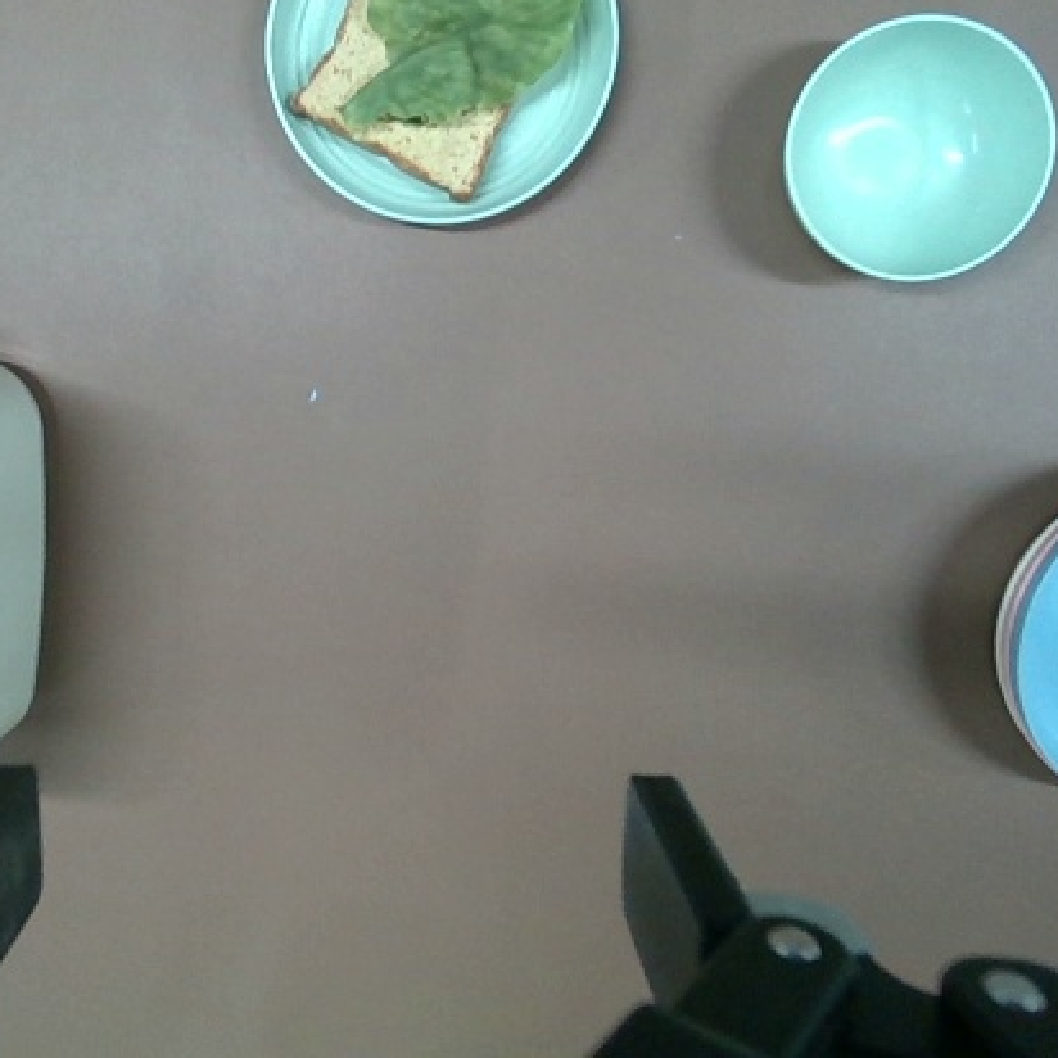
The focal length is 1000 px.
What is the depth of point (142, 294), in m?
0.614
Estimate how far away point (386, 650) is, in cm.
62.9
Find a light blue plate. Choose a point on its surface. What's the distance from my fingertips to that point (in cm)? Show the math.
Where the fingertips would meet: pixel (333, 828), depth ~ 16.4 cm
Light blue plate: pixel (550, 127), depth ~ 57.0 cm
Ahead = object depth - fingertip depth = 57.0 - 16.4 = 40.6 cm
Right of the fingertips ~ 9.9 cm
Down from the fingertips ~ -24.9 cm
Total distance = sqrt(ahead**2 + right**2 + down**2) = sqrt(40.6**2 + 9.9**2 + (-24.9)**2) = 48.6 cm
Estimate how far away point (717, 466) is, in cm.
59.4
